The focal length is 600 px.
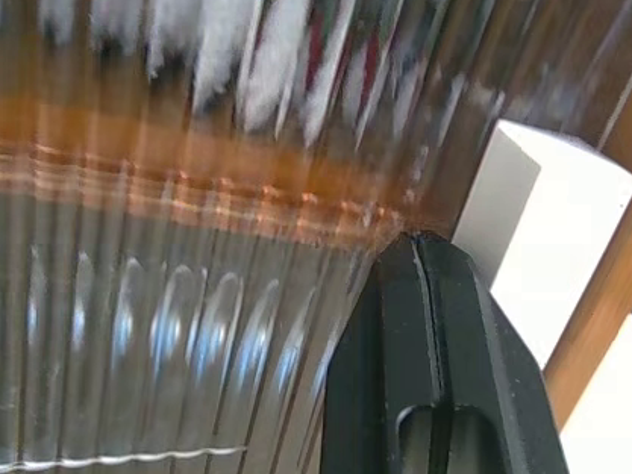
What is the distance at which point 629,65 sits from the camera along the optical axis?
0.340ft

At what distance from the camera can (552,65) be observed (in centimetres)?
11.0

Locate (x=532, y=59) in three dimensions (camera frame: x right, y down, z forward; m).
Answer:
(0.041, -0.034, 0.110)

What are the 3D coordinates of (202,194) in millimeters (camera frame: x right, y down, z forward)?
(-23, -9, 122)

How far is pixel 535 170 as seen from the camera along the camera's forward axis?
0.09m

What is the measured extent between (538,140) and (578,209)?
0.54 inches

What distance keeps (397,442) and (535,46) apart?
8.0 centimetres

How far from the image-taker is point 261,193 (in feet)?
0.40

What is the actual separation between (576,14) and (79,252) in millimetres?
110

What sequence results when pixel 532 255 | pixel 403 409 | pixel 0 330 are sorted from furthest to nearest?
pixel 0 330 → pixel 532 255 → pixel 403 409

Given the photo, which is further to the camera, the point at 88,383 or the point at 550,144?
the point at 88,383

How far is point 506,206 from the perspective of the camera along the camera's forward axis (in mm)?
94

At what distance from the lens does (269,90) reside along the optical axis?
0.11 metres

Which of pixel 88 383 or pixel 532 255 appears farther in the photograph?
pixel 88 383

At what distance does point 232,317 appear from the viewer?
0.460 ft

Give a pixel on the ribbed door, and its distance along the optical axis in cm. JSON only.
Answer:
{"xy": [118, 161], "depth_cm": 11.7}

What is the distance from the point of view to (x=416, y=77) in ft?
0.36

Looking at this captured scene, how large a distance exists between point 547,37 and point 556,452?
3.01 inches
